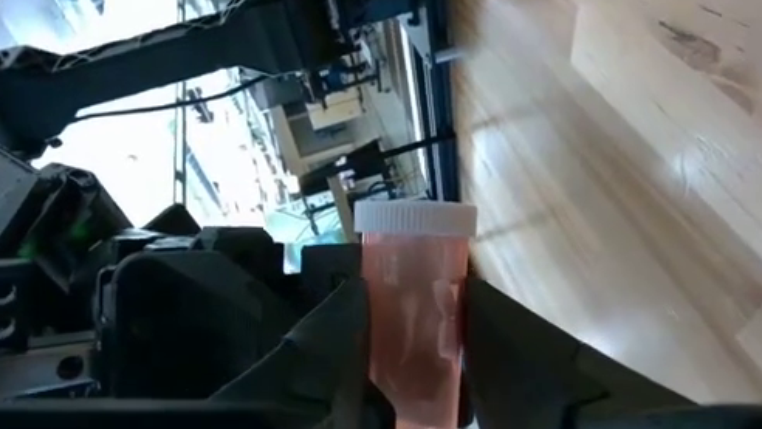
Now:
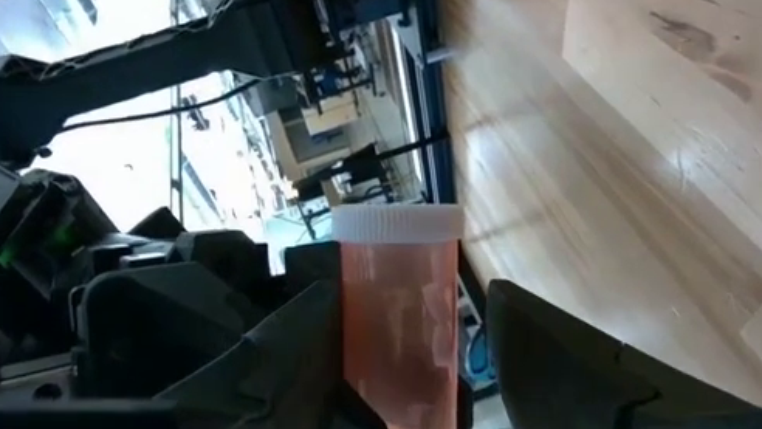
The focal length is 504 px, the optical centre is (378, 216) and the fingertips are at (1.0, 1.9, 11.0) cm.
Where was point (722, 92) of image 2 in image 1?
[726, 102]
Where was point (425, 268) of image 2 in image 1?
[437, 264]
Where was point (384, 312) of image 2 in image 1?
[398, 305]
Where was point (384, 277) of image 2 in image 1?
[400, 272]
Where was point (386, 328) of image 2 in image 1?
[399, 320]
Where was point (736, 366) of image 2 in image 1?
[731, 368]
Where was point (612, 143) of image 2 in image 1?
[616, 147]
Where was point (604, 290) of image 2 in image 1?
[606, 291]
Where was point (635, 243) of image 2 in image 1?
[638, 247]
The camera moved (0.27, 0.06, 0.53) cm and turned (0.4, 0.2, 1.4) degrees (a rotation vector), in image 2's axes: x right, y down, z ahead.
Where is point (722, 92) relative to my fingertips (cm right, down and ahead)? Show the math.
Same point in image 1: (726, 102)
Lens distortion: small
Without the rotation = (726, 102) rotated by (-0.4, -0.2, -1.4) degrees = (720, 98)
Parallax in y = 98 − 92 = 6 px, too small to triangulate
Depth ≈ 17.1 cm
Right of the camera ≈ 11.8 cm
Down from the camera ≈ -4.3 cm
From the fingertips = (right, down, depth) − fingertips = (11.8, -4.3, 17.1) − (1.0, 1.9, 11.0) = (10.8, -6.2, 6.1) cm
Between the fingers? no
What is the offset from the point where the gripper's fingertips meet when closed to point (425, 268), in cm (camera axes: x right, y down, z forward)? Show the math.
Same point in image 1: (437, 264)
Lens distortion: small
Without the rotation = (437, 264) rotated by (-0.4, -0.2, -1.4) degrees = (436, 266)
Parallax in x = 436 − 425 = 11 px
Pixels from centre = 436 − 378 = 58 px
Depth = (focal length × move right − pixels from centre × move ahead) / parallax = (504 × 0.27 − 58 × 0.53) / 11 = (136.08 − 30.74) / 11 = 105.34 / 11 = 9.6 cm
Right of the camera = (x − centre x) × depth / focal length = (425 − 378) × 9.6 / 504 = 0.9 cm
Down from the camera = (y − centre y) × depth / focal length = (268 − 216) × 9.6 / 504 = 1.0 cm
From the fingertips = (right, down, depth) − fingertips = (0.9, 1.0, 9.6) − (1.0, 1.9, 11.0) = (-0.1, -0.9, -1.4) cm
Between the fingers? maybe
